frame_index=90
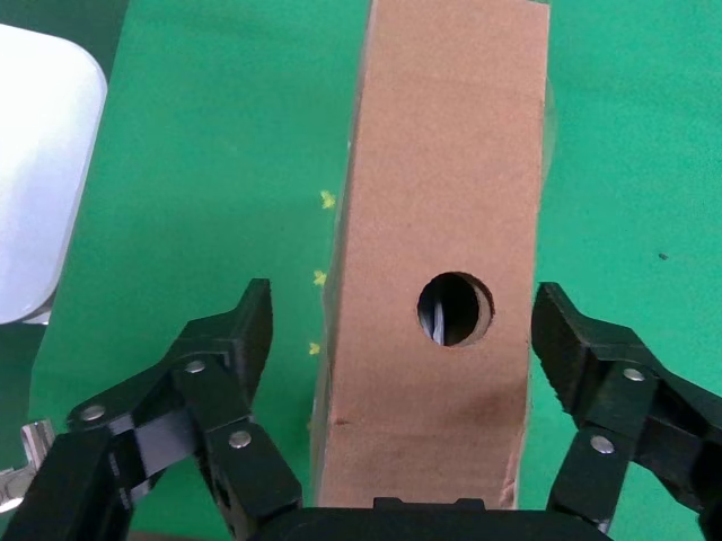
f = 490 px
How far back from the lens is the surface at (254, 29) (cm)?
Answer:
About 38.5 cm.
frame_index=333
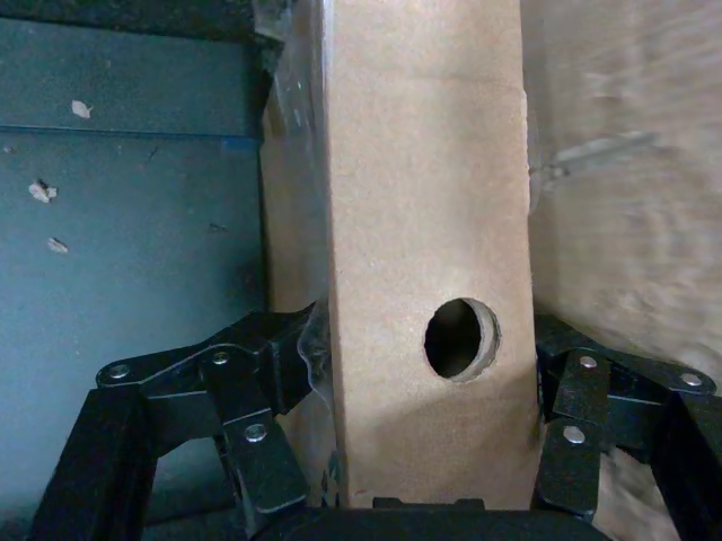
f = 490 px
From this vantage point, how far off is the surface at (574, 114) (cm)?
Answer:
I'd say 14.2 cm.
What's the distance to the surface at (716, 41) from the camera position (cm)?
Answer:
The camera is 10.7 cm from the surface at (716, 41).
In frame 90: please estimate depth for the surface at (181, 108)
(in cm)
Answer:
Roughly 37.9 cm.
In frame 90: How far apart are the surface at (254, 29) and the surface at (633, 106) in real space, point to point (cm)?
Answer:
About 29.9 cm apart.
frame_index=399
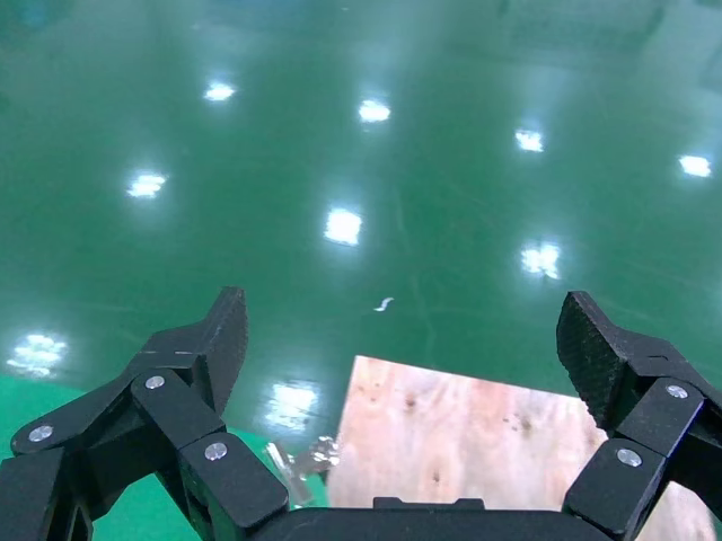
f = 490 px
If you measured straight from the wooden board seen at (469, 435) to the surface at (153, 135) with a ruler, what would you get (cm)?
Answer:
Estimated: 68.0 cm.
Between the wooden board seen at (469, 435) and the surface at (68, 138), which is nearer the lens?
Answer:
The closer one is the wooden board seen at (469, 435).
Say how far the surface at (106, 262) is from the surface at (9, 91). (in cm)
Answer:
They're about 47.3 cm apart.
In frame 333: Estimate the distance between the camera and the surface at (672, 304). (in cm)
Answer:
It's 12.0 cm away.
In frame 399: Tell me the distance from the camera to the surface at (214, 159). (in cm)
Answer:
Roughly 78.9 cm.
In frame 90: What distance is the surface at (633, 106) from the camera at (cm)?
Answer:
Approximately 37.2 cm.
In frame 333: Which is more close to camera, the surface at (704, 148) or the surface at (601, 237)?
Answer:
Going with the surface at (704, 148).
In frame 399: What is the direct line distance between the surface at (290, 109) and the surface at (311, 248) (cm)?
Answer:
I get 32.2 cm.
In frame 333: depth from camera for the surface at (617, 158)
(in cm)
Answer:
The camera is 13.1 cm from the surface at (617, 158).
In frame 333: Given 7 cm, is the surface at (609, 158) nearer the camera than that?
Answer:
no
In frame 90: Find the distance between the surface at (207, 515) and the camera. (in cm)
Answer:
I'd say 34.2 cm.
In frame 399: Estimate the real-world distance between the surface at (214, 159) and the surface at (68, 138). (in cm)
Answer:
Looks like 25.4 cm.
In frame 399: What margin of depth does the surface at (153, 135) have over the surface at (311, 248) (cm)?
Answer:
I'd say 13.6 cm.
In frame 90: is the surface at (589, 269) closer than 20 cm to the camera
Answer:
no
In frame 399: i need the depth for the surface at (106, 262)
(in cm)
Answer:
It's about 67.1 cm away.
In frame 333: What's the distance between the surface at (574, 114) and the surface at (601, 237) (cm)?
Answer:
3.7 cm
